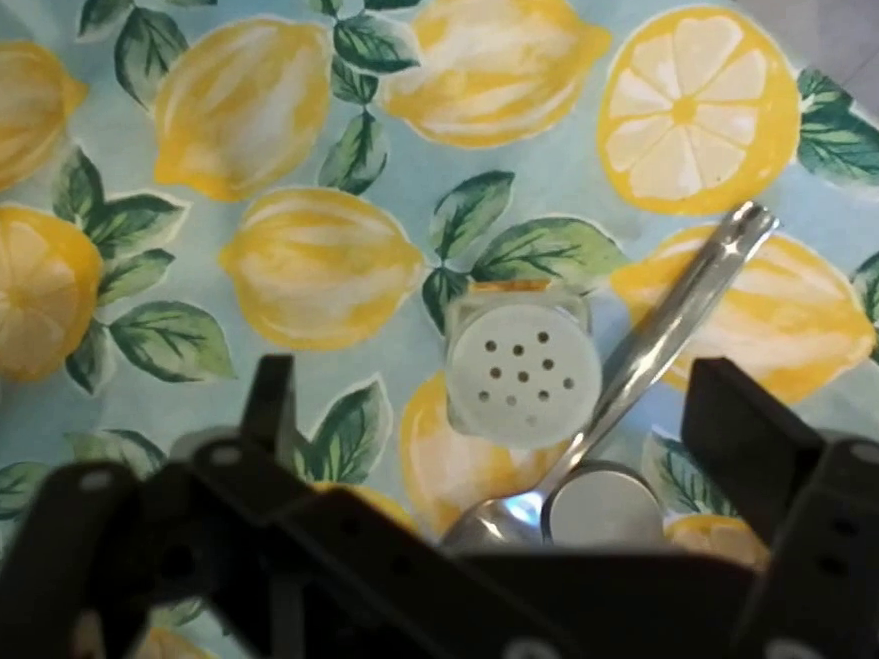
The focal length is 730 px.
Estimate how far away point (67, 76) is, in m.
0.32
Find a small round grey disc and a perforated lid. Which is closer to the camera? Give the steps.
Small round grey disc: at (605, 507), depth ≈ 28.2 cm
Perforated lid: at (525, 372), depth ≈ 19.4 cm
Depths: 19.4 < 28.2
Answer: perforated lid
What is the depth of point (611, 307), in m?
0.29
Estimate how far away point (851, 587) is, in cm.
8.2
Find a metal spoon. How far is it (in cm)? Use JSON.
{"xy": [502, 520], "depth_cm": 28.4}
